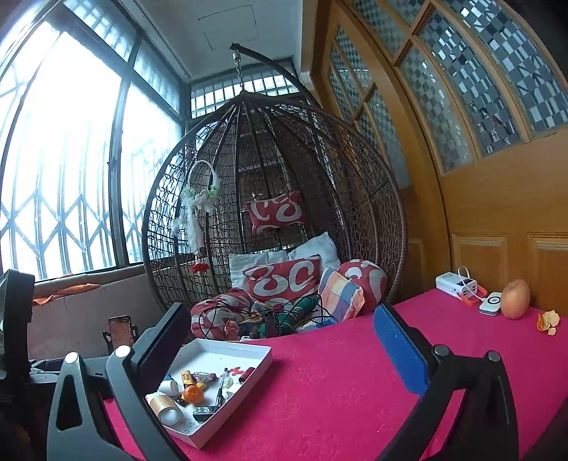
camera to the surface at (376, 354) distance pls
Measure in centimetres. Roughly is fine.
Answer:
38 centimetres
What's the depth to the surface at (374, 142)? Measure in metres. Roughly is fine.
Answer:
0.92 metres
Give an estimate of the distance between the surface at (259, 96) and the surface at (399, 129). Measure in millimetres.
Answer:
580 millimetres
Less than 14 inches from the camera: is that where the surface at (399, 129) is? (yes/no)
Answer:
no
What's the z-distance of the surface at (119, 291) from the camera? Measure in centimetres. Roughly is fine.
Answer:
65 centimetres
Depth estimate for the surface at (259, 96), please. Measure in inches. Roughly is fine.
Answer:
31 inches
